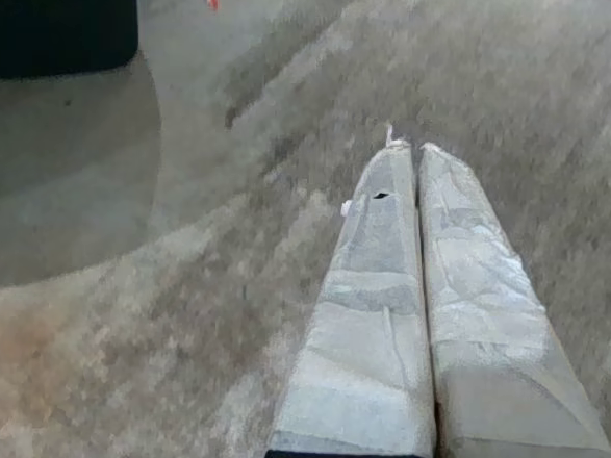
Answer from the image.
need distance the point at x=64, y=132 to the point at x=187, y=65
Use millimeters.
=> Approx. 200 mm.
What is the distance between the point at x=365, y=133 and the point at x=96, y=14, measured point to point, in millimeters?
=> Approx. 388 mm.
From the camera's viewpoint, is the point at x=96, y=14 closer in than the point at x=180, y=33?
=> Yes.
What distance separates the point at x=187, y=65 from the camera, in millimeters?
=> Approx. 987 mm.
